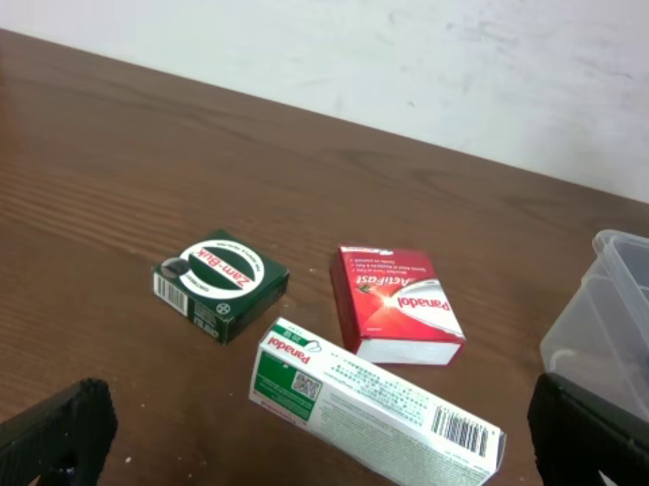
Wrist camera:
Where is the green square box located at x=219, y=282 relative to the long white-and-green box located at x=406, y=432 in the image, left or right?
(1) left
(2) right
(1) left
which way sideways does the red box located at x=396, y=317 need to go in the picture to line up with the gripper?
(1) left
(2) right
(1) left
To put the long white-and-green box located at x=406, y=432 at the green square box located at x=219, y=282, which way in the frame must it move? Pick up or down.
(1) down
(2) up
(2) up
